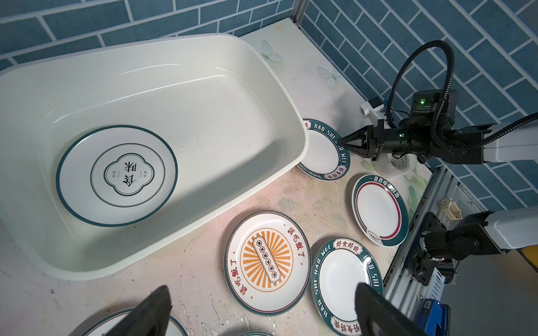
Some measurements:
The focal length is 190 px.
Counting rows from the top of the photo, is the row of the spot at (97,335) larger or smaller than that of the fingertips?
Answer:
The row number is larger for the spot at (97,335).
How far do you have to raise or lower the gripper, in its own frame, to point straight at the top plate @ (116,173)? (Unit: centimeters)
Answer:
Go 4.8 cm down.
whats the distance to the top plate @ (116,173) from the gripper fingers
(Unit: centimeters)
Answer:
About 36.4 cm from the top plate @ (116,173).
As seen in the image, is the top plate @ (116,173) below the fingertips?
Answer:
No.
